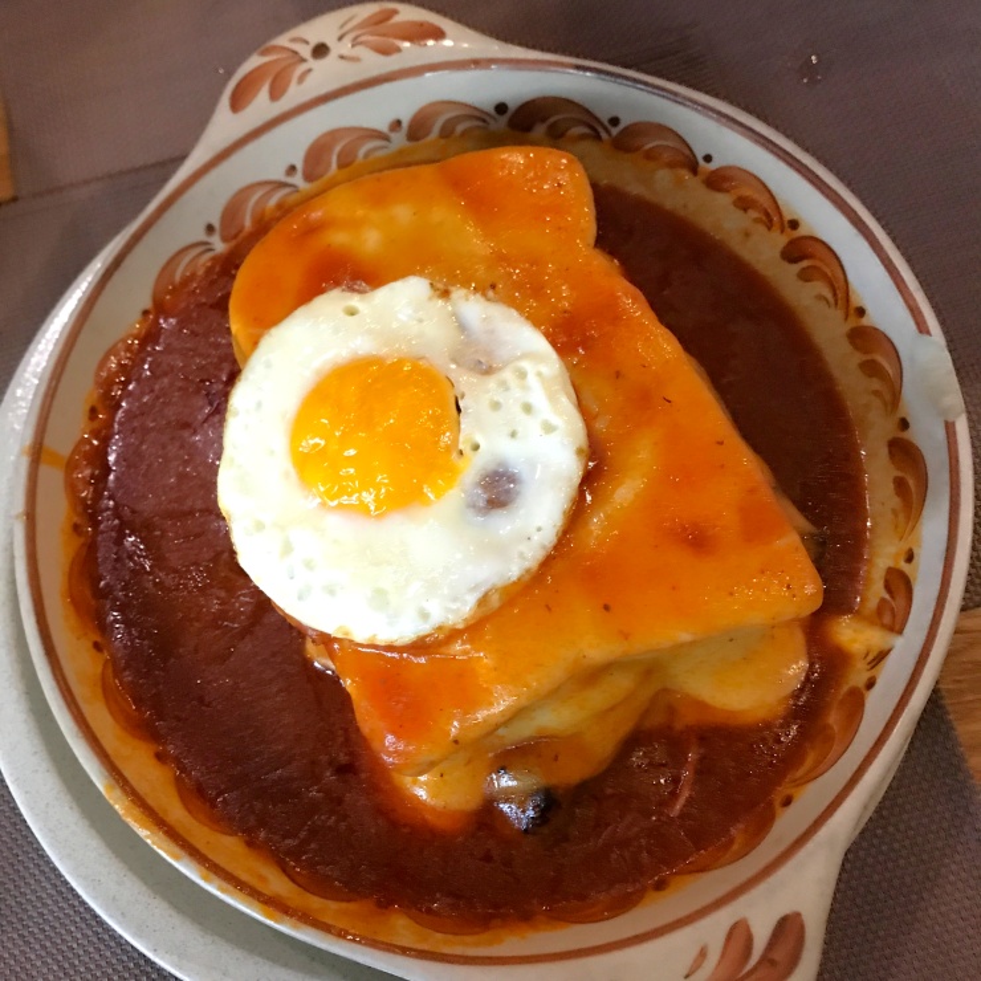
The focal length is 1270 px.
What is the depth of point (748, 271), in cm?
33.6
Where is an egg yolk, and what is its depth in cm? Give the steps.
Position in the image: (378, 435)
Edge pixels: (290, 454), (459, 419)
Span in the image = √((459 - 290)² + (454 - 419)²) = 173 px
Actual span ≈ 3.9 cm
Distance = focal length × actual span / span in the image = 1270 × 3.9 / 173 = 28.6 cm
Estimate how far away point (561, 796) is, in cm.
31.2
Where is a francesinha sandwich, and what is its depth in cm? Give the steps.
Position in the image: (495, 487)
Edge pixels: (330, 190), (638, 725)
Span in the image = √((638 - 330)² + (725 - 190)²) = 617 px
Actual span ≈ 14.3 cm
Distance = focal length × actual span / span in the image = 1270 × 14.3 / 617 = 29.4 cm
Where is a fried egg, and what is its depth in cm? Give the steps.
Position in the image: (398, 460)
Edge pixels: (252, 579), (544, 338)
Span in the image = √((544 - 252)² + (579 - 338)²) = 379 px
Actual span ≈ 8.7 cm
Distance = focal length × actual span / span in the image = 1270 × 8.7 / 379 = 29.2 cm
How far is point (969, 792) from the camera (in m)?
0.312
